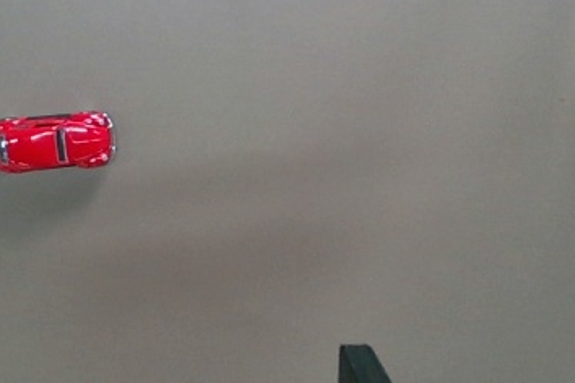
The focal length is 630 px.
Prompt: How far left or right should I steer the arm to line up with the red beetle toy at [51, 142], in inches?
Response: 4 in to the left

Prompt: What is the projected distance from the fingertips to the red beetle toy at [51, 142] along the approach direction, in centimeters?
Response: around 35 cm

